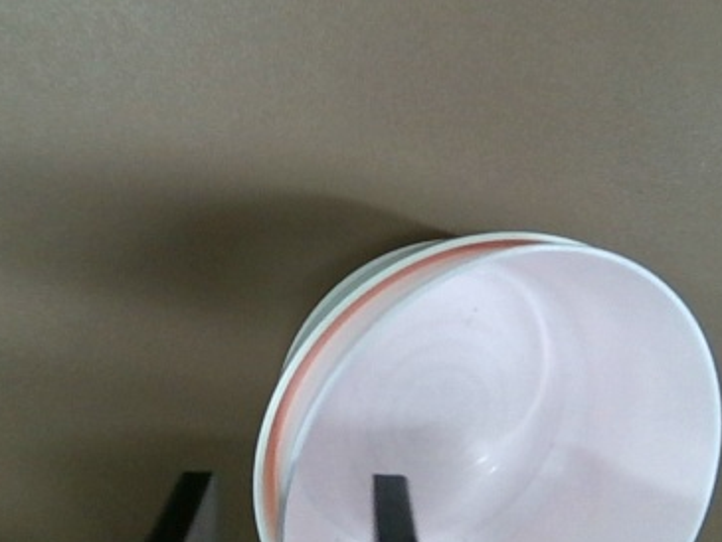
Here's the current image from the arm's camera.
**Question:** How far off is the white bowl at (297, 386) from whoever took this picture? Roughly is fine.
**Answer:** 172 mm

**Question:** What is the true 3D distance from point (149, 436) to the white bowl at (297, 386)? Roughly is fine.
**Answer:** 70 mm

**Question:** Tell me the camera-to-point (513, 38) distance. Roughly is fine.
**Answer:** 218 mm

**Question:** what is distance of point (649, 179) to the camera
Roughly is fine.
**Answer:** 240 mm

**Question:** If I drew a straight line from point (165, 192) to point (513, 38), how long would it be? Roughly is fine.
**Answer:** 107 mm

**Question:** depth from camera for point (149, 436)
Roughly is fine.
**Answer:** 220 mm

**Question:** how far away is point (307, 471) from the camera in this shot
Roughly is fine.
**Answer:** 224 mm

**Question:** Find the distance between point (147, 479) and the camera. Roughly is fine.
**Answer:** 223 mm

